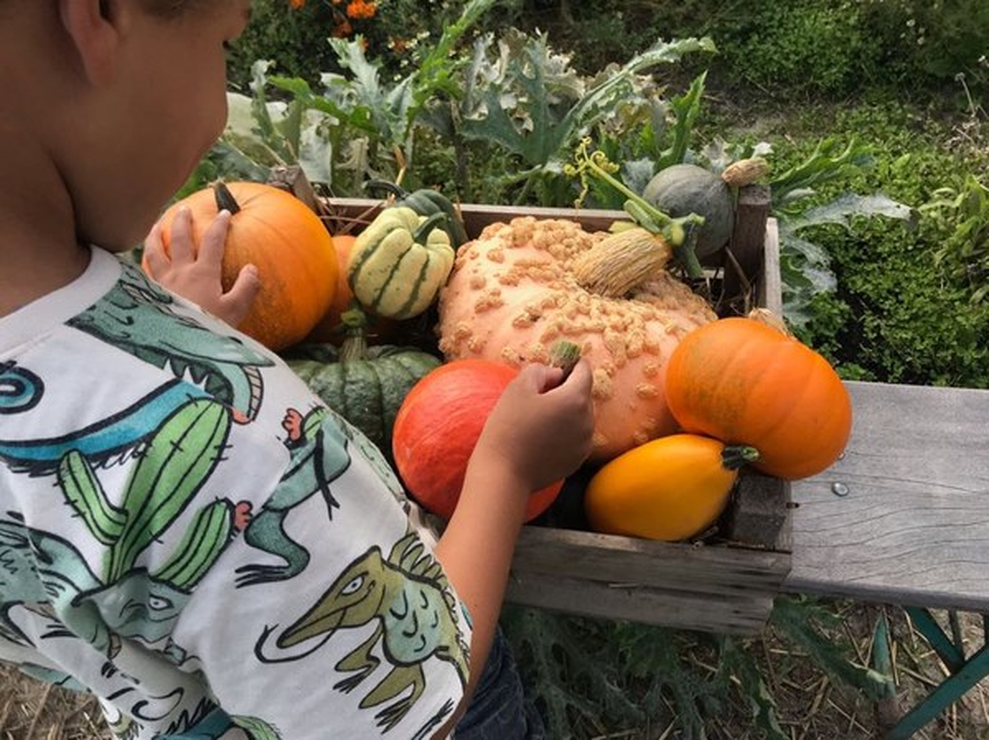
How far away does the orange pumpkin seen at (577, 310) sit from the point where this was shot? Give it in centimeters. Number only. 108.1
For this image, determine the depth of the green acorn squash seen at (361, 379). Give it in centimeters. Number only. 109.6
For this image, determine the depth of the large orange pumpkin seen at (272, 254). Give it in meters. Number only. 1.085
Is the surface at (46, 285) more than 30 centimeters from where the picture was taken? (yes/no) Yes.
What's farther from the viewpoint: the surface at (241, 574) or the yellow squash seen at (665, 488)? yellow squash seen at (665, 488)
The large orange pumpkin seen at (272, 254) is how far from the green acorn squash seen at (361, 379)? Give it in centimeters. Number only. 12.7
